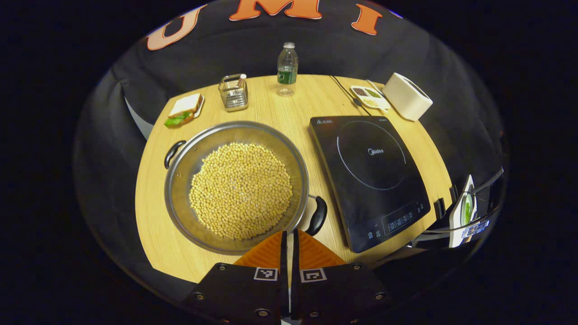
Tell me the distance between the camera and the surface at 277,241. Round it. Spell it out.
eleven centimetres

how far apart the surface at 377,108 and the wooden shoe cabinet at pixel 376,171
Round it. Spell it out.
wooden shoe cabinet not visible

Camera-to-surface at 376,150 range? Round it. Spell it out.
twenty-six centimetres

